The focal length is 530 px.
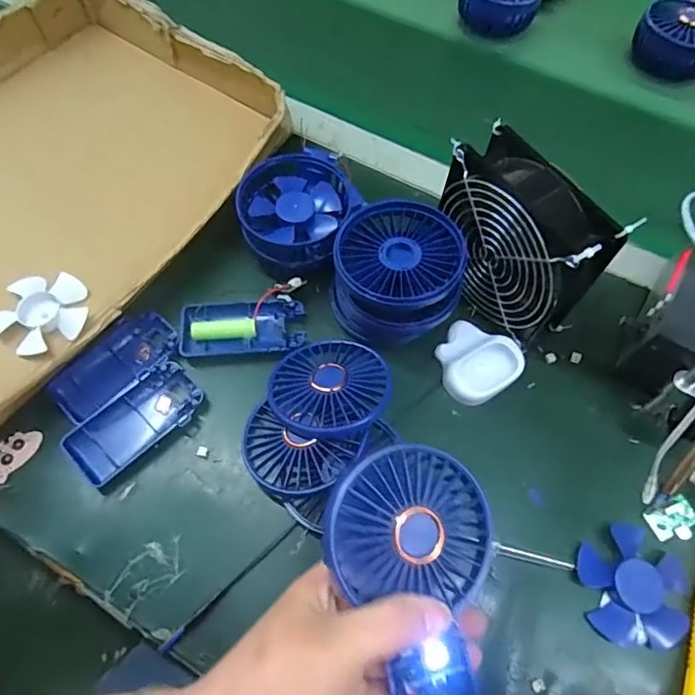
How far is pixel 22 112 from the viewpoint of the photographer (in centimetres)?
57.5

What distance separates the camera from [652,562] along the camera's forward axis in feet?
1.119

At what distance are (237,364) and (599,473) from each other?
0.903ft

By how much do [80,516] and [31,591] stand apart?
819mm

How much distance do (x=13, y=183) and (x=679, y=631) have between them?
0.734 metres

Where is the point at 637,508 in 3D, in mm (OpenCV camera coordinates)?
(196, 109, 360)

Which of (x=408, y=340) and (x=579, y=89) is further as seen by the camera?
(x=579, y=89)

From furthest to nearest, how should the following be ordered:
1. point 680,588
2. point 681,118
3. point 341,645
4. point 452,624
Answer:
point 681,118 → point 680,588 → point 452,624 → point 341,645

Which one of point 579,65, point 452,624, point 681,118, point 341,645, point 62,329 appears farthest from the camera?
point 579,65

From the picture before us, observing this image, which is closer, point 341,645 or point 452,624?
point 341,645

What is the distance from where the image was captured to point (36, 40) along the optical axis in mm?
541

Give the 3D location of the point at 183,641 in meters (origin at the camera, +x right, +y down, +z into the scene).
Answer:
(-0.101, 0.181, 0.327)

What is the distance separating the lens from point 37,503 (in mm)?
360

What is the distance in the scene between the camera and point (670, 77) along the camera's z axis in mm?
556

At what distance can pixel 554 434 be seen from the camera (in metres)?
0.389

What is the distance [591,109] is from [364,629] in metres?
0.539

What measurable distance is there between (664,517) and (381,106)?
559mm

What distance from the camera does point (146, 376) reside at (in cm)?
38.6

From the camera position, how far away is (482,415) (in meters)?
0.395

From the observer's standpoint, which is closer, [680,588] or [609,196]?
[680,588]

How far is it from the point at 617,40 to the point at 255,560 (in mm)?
655

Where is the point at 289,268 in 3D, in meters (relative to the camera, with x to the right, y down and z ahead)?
(-0.046, -0.063, 0.423)

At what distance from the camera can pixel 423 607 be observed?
247 millimetres
